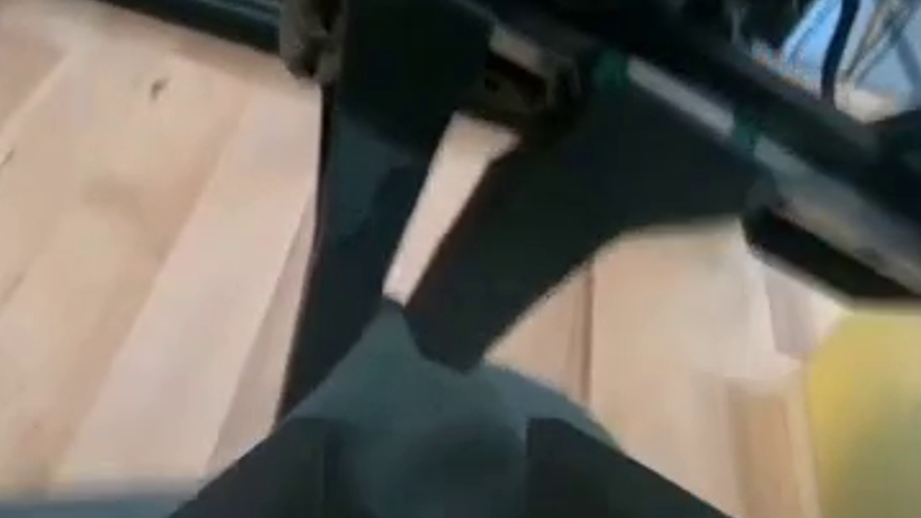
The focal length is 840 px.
Tell me how far the end effector's fingertips are from the grey cloth near (414,473). (Unit: inches) Answer: about 0.4 in
